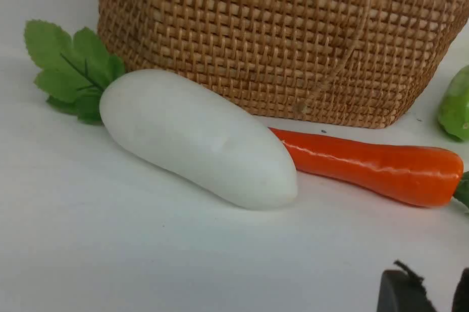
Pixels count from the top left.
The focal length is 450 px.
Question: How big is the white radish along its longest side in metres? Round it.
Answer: 0.13 m

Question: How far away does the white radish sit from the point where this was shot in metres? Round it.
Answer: 0.26 m

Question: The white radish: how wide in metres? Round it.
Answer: 0.05 m

